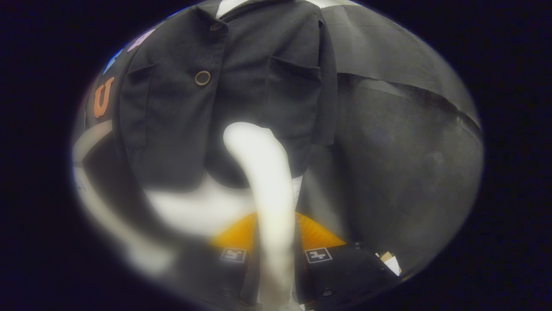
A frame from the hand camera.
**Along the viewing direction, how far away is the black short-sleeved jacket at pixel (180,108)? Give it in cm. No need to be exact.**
12 centimeters

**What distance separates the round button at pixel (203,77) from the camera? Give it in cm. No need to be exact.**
11 centimeters

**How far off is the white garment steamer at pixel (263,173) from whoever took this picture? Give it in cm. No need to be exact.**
12 centimeters

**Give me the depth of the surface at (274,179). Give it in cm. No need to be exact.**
12 centimeters

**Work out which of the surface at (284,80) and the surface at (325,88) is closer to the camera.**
The surface at (284,80)

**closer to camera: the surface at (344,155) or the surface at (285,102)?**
The surface at (285,102)

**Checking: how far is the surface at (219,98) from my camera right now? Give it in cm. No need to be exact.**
13 centimeters

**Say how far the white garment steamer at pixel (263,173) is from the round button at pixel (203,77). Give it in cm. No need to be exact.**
14 centimeters

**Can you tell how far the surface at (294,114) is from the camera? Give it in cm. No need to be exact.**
17 centimeters

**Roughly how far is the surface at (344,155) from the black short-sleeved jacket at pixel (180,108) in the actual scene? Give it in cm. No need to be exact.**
46 centimeters

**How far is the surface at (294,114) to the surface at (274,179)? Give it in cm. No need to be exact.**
10 centimeters

